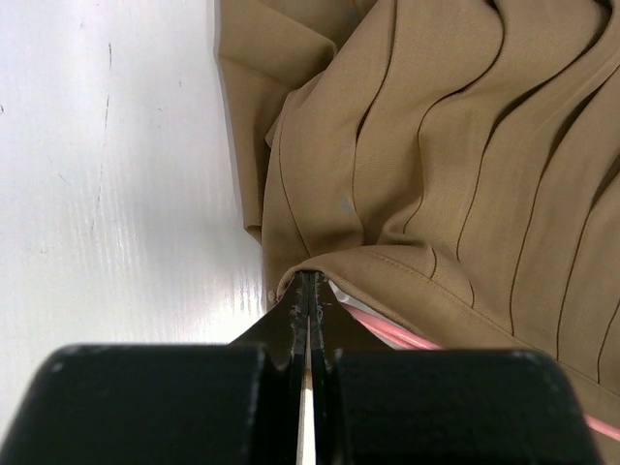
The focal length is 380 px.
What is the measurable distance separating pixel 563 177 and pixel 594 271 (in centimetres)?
6.7

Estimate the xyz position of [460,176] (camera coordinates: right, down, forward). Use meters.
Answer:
(0.083, -0.033, 0.214)

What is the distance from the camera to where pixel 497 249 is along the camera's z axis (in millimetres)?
233

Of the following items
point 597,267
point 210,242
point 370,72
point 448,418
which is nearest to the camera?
point 448,418

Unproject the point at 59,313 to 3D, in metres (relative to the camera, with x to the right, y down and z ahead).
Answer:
(-0.130, 0.040, 0.192)

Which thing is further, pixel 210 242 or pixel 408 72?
pixel 210 242

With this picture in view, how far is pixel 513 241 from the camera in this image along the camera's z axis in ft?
0.775

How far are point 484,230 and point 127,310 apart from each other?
0.209 meters

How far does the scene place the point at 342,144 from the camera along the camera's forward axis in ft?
0.598

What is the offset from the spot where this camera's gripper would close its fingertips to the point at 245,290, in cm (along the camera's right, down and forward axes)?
(-3.6, 1.3, 6.4)

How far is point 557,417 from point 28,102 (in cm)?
22.2

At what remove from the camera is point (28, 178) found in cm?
17.9

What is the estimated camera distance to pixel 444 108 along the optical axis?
202 millimetres

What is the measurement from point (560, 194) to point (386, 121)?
13.1cm

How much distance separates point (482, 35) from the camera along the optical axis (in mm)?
171

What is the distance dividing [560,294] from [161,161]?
10.06 inches

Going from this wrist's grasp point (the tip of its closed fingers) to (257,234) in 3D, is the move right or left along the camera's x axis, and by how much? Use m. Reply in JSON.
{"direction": "left", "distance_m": 0.028}

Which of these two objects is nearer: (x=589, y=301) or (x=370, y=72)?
(x=370, y=72)

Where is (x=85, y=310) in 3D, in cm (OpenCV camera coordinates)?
(-11.8, 3.9, 19.5)

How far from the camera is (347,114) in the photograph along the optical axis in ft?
0.581

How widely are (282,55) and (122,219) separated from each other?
0.115m

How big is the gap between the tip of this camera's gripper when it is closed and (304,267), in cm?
0.5

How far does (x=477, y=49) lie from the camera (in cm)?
17.4

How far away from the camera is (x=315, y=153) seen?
0.576 feet

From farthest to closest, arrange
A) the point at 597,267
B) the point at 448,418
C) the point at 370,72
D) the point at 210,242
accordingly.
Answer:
the point at 597,267 → the point at 210,242 → the point at 370,72 → the point at 448,418

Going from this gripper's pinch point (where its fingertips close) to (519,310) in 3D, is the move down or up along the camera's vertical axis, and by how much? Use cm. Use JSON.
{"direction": "down", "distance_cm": 3.0}

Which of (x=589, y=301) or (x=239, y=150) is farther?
(x=589, y=301)
